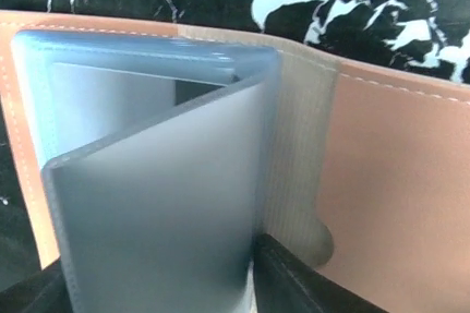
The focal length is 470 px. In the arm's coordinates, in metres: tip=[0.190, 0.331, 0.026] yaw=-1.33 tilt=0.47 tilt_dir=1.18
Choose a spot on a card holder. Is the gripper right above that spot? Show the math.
Card holder: pixel (168, 134)
Where the gripper would land: (178, 243)
Gap right in the picture: about 0.011 m, ignoring height (the point only appears left of the landing spot because of the viewpoint)
Gap up in the picture: about 0.058 m
Picture right, in the arm's axes = (cos(yaw), sin(yaw)) = (cos(-1.33), sin(-1.33)) = (0.238, -0.971)
Picture up, in the arm's axes = (-sin(yaw), cos(yaw)) = (0.971, 0.238)
Move = gap right * picture right + gap up * picture up = 0.011 * (0.238, -0.971) + 0.058 * (0.971, 0.238) = (0.059, 0.003) m
Goal = tip + move = (0.190, 0.331) + (0.059, 0.003) = (0.249, 0.334) m
Length of the move = sqrt(0.059^2 + 0.003^2) = 0.059 m
Lined up (within 0.02 m)? 0.059 >= 0.02, so no
